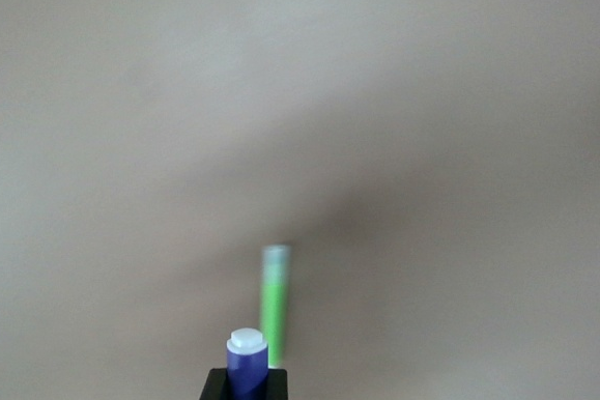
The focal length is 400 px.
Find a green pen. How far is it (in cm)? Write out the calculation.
Position in the image: (276, 297)
Opposite edges: (260, 305), (286, 306)
Apparent size = √((286 − 260)² + (306 − 305)²) = 26 px
Actual size ≈ 2.5 cm
Depth = focal length × actual size ÷ apparent size = 400 × 2.5 ÷ 26 = 38.5 cm
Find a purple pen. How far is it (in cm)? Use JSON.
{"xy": [246, 363], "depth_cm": 14.6}
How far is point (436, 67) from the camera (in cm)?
31.0
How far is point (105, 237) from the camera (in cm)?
37.8
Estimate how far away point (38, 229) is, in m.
0.378
